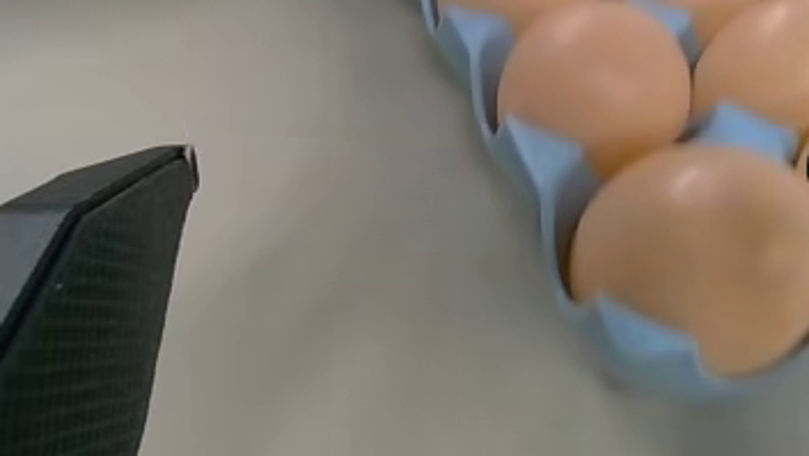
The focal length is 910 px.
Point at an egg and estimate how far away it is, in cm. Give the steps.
Position in the image: (597, 72)
Edges: (522, 35), (683, 127)
Span in the image = √((683 - 522)² + (127 - 35)²) = 185 px
Real span ≈ 3.8 cm
Depth = focal length · real span / span in the image = 910 · 3.8 / 185 = 18.7 cm
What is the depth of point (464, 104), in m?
0.243
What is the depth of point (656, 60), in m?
0.181
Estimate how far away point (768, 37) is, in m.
0.198
